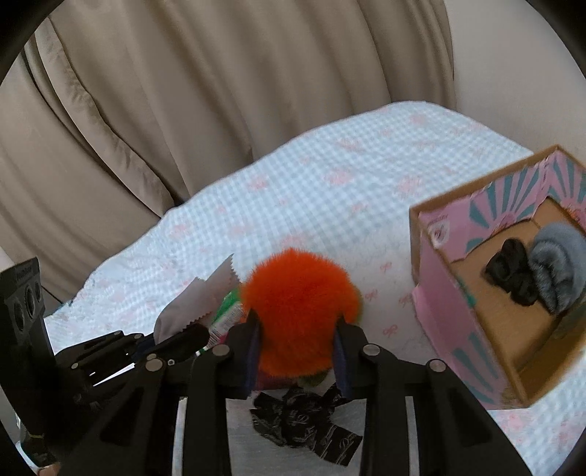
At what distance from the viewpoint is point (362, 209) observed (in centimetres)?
29.9

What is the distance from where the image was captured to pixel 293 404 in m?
0.149

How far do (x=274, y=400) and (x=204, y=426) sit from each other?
5.56 inches

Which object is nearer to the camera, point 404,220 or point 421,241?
point 421,241

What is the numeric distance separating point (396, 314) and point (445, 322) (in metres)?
0.068

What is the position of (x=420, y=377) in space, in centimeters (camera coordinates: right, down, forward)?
(4.9, 4.8, 6.5)

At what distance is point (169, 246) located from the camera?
443mm

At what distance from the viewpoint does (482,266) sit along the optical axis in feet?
0.552

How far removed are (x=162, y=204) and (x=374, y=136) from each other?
613mm

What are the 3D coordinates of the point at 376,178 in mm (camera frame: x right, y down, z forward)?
(135, -114, 326)

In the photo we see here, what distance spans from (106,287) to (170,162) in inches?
16.76

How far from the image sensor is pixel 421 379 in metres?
0.064

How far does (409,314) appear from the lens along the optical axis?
0.626 ft

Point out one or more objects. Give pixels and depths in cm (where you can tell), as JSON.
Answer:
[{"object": "black scrunchie", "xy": [513, 275]}, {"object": "fluffy orange pom-pom", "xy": [299, 311], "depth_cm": 10.5}]

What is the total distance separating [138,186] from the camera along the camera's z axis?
1.728 ft

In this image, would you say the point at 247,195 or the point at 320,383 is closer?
the point at 320,383

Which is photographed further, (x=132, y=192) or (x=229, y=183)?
(x=132, y=192)

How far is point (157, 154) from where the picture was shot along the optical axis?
21.54 inches
